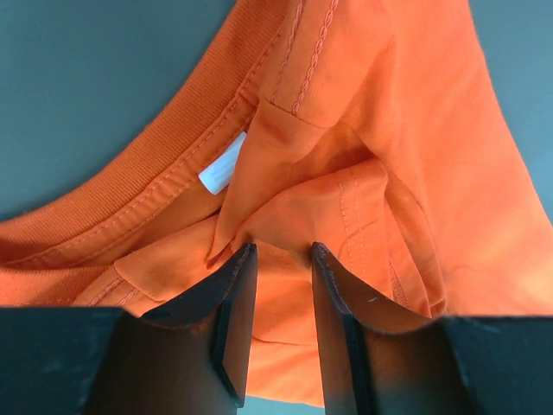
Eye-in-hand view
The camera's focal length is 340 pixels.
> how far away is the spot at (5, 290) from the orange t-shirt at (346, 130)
Around 13.8 cm, point to point.
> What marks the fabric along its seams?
Lines of matching orange stitching run along the seams.
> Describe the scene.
A crumpled orange garment with a ribbed band lies on a plain blue-green surface. A small pale tag shows among its folds. Two dark gripper fingers reach in from the bottom of the view, over the fabric.
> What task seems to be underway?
Handling a garment, perhaps to fold it
